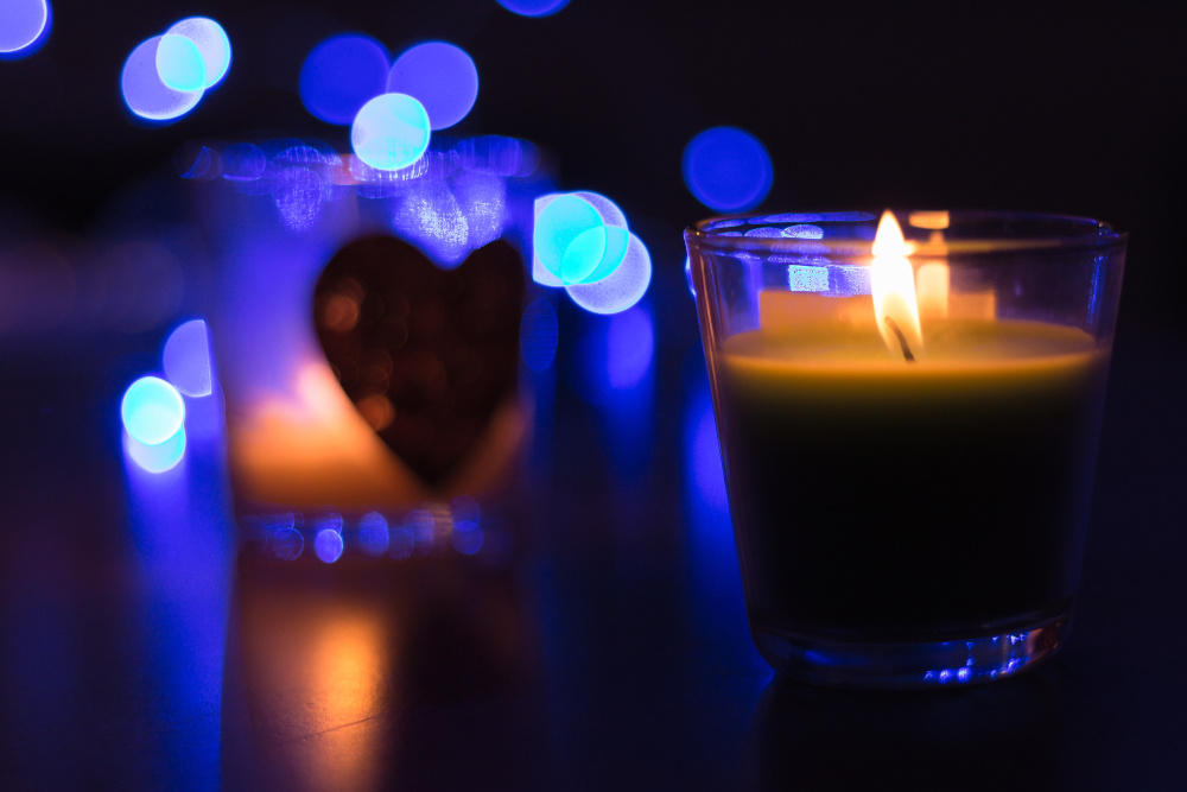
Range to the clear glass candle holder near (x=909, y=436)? 29.0 cm
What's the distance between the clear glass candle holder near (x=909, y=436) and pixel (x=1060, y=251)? 3.9 cm
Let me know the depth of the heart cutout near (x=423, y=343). 38.4 cm
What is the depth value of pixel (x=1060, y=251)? 28.9 cm
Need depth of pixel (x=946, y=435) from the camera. 29.0 cm
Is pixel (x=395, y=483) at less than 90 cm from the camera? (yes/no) yes
